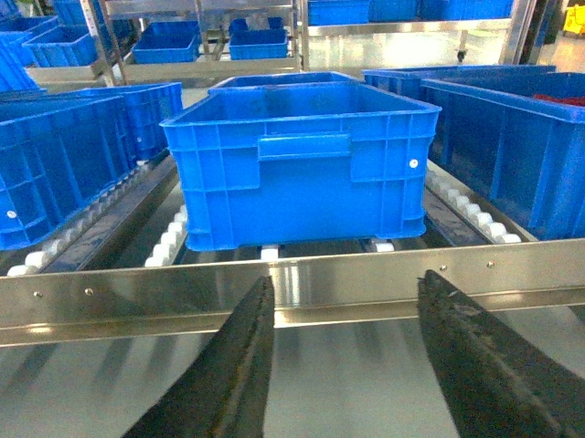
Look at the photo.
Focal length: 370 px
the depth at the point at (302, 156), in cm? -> It's 39.7 cm away.
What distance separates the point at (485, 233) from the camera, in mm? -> Estimated at 494 mm.
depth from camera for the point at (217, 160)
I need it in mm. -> 409 mm from the camera.
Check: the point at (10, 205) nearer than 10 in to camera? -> no
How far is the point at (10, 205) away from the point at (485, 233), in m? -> Just about 0.620 m.
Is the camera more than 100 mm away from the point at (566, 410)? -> no
